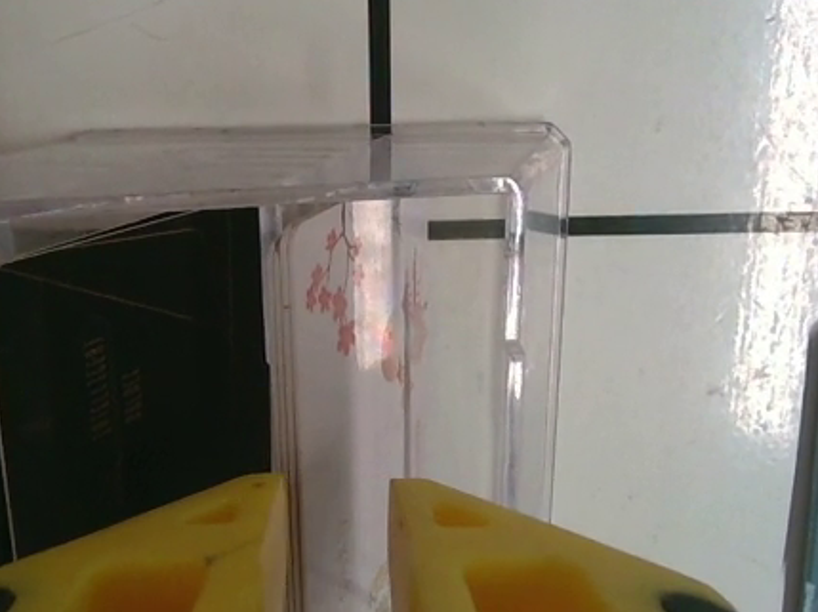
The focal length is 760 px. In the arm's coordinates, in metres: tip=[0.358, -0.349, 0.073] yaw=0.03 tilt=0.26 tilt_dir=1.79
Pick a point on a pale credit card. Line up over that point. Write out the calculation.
Pale credit card: pixel (359, 349)
Going straight down, the gripper lands at: (342, 450)
Offset right in the picture ≈ 0.002 m
Offset up in the picture ≈ 0.012 m
Picture right, in the arm's axes = (cos(yaw), sin(yaw)) = (cos(0.03), sin(0.03)) = (1.000, 0.030)
Picture up, in the arm's axes = (-sin(yaw), cos(yaw)) = (-0.030, 1.000)
Move = offset right × picture right + offset up × picture up = 0.002 × (1.000, 0.030) + 0.012 × (-0.030, 1.000) = (0.002, 0.012) m
New position = tip + move = (0.358, -0.349) + (0.002, 0.012) = (0.360, -0.337) m
Distance to move = √(0.002² + 0.012²) = 0.012 m
Lined up to begin with (within 0.02 m)? 0.012 < 0.02, so yes
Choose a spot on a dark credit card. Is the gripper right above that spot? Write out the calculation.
Dark credit card: pixel (130, 387)
Going straight down, the gripper lands at: (342, 450)
Offset right in the picture ≈ -0.031 m
Offset up in the picture ≈ 0.009 m
Picture right, in the arm's axes = (cos(yaw), sin(yaw)) = (cos(0.03), sin(0.03)) = (1.000, 0.030)
Picture up, in the arm's axes = (-sin(yaw), cos(yaw)) = (-0.030, 1.000)
Move = offset right × picture right + offset up × picture up = -0.031 × (1.000, 0.030) + 0.009 × (-0.030, 1.000) = (-0.031, 0.008) m
New position = tip + move = (0.358, -0.349) + (-0.031, 0.008) = (0.327, -0.341) m
Distance to move = √((-0.031)² + 0.008²) = 0.032 m
Lined up (within 0.02 m)? 0.032 ≥ 0.02, so no
